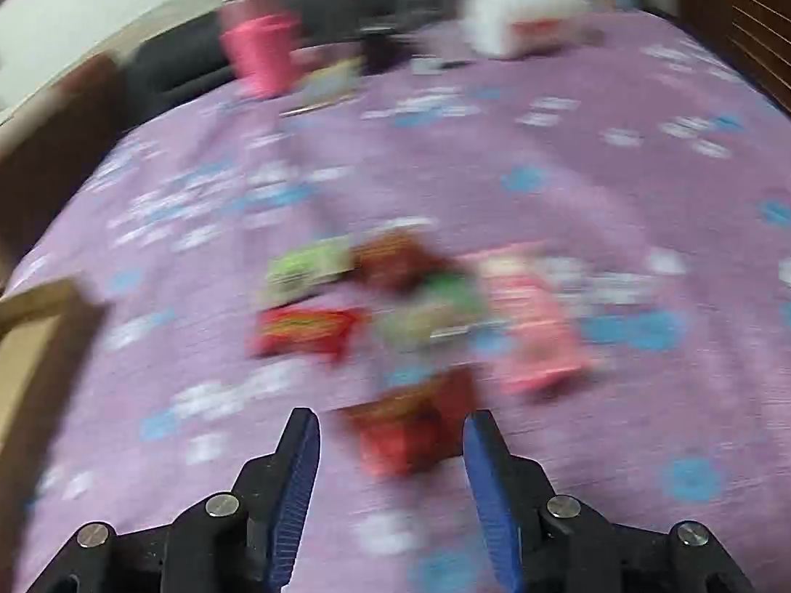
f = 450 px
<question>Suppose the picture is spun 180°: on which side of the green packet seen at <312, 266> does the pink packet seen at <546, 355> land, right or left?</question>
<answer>left</answer>
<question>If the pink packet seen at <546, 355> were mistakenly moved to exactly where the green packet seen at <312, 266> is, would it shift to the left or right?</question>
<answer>left</answer>
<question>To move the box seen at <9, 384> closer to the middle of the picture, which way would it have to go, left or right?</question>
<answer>right</answer>
